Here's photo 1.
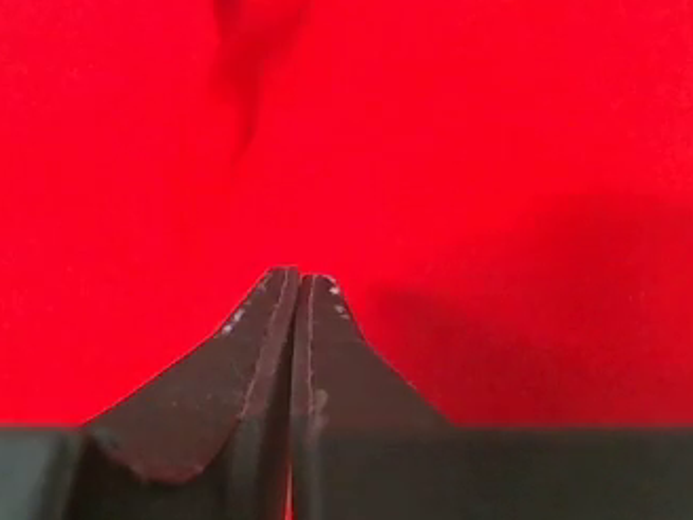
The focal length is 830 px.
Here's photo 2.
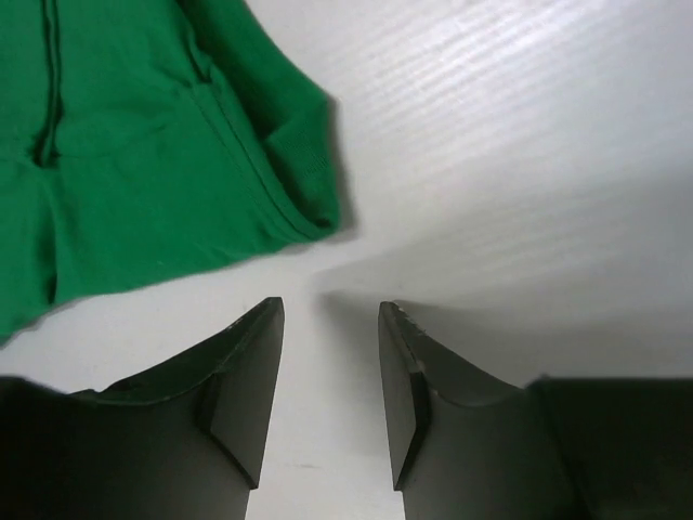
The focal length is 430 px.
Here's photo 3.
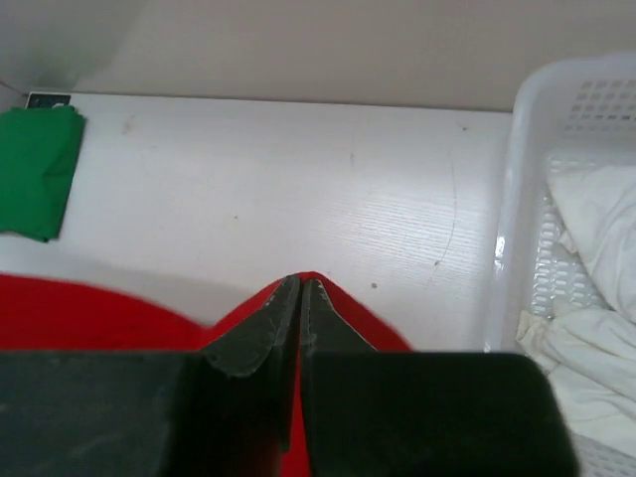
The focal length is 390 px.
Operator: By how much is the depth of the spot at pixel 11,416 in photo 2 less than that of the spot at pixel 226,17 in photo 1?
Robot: 16.7 cm
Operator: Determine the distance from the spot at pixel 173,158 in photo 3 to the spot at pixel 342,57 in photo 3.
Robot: 30.8 cm
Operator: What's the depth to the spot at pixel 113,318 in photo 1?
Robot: 22.4 cm
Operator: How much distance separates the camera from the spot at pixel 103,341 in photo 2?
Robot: 27.2 cm
